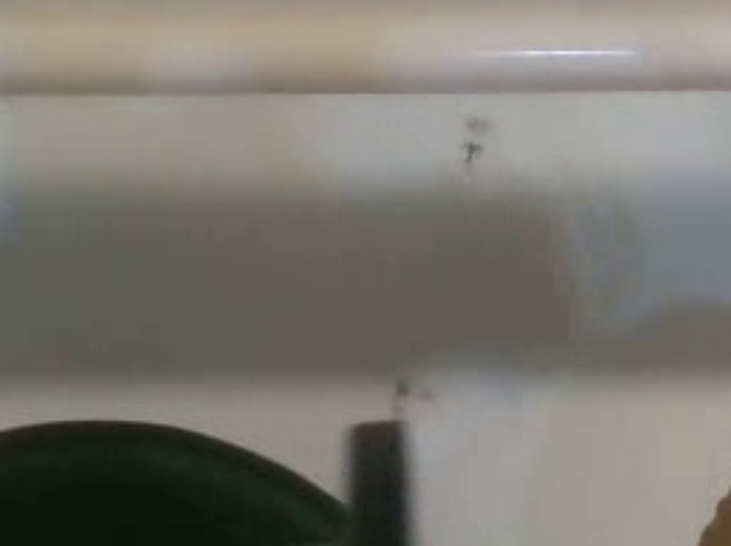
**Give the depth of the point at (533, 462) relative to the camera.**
41.1 cm.

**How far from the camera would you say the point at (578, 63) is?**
31.8 cm.

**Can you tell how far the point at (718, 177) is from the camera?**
44.5 cm.

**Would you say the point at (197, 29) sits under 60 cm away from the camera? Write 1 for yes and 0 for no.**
1

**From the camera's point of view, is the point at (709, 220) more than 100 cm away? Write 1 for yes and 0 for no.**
0

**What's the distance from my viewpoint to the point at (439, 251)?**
43.3 cm.

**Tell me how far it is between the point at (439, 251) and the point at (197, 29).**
13.1 cm.

